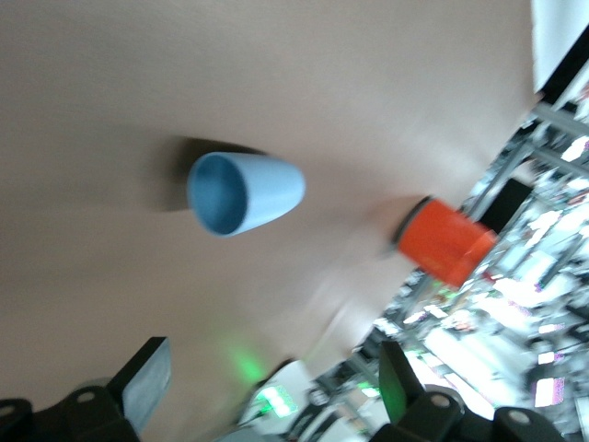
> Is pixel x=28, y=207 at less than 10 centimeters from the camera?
Nope.
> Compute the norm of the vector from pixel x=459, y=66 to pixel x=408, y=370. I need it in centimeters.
63.3
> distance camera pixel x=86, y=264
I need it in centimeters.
30.8
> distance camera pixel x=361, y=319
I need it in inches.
49.3
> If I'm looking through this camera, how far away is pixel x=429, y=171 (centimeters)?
83.4
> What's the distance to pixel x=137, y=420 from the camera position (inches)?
4.9
